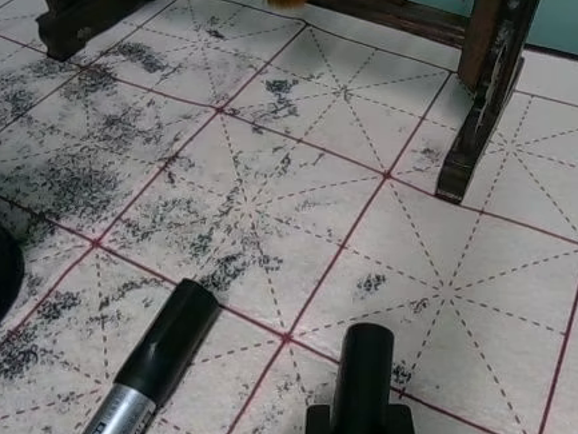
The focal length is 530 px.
Of the two, the spot at (174, 195) and the spot at (20, 16), the farther is the spot at (20, 16).
The spot at (159, 389) appears at a camera distance of 187 mm.
Taking depth into account, the spot at (422, 227) and the spot at (95, 230) are 151 mm apart.
The depth of the spot at (373, 190) is 255 mm.
The spot at (362, 78) appears at a camera distance of 314 mm.
The camera's distance to the spot at (95, 230) comes out to 250 mm.
The spot at (422, 227) has a depth from the camera of 239 mm.
Between the spot at (159, 389) and the spot at (362, 78), the distance is 211 mm.
